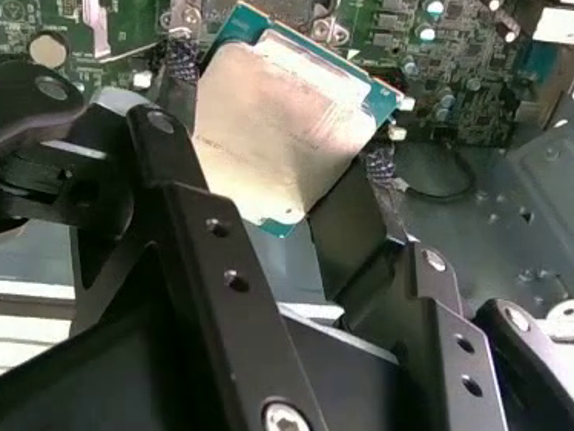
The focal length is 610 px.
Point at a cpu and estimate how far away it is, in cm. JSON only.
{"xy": [286, 123], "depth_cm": 14.3}
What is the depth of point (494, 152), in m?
0.33
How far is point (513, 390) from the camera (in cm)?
10.3
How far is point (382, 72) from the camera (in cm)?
34.3
